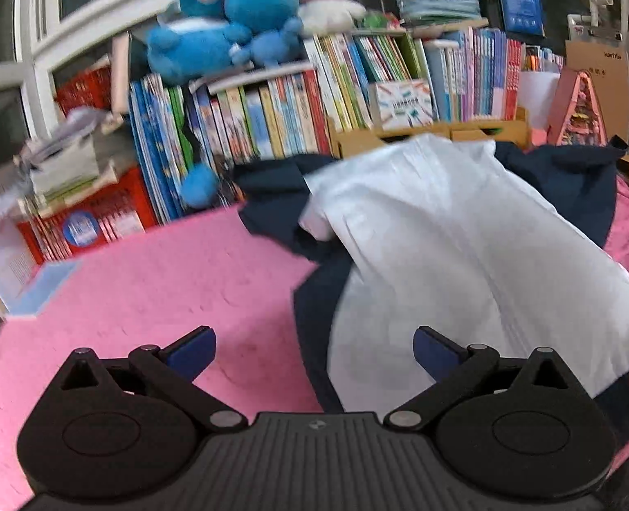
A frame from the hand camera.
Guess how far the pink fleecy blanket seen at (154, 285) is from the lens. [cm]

36.6 centimeters

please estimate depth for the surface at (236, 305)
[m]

0.307 meters

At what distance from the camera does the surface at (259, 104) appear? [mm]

527 millimeters

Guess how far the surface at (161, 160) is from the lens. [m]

0.495 meters

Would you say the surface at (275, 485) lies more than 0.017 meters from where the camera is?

yes

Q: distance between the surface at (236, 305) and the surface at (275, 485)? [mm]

276 millimeters

